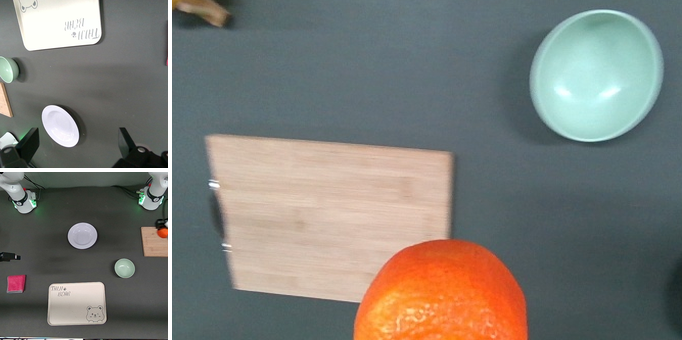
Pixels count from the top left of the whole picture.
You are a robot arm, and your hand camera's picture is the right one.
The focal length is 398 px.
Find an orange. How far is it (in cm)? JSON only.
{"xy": [440, 333], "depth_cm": 12.5}
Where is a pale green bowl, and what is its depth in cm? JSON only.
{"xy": [599, 75], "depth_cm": 46.5}
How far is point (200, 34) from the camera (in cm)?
49.3
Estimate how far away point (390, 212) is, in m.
0.546
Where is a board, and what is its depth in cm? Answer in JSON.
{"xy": [332, 216], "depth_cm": 55.5}
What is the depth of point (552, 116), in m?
0.456
